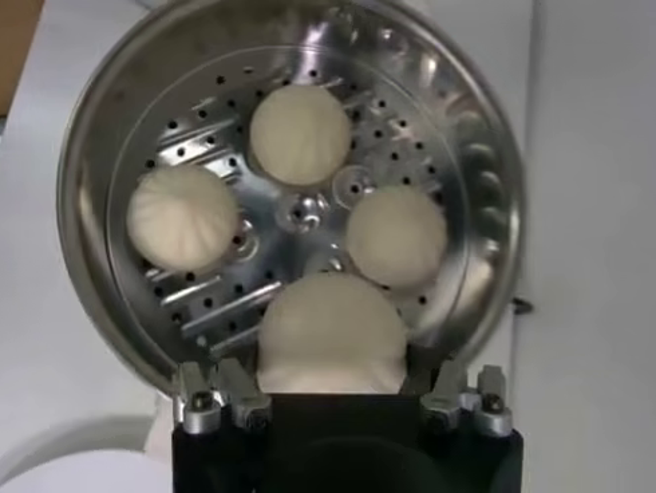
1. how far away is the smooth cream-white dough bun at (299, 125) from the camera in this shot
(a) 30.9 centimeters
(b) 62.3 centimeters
(a)
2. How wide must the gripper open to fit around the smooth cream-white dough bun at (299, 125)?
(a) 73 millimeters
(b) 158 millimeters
(a)
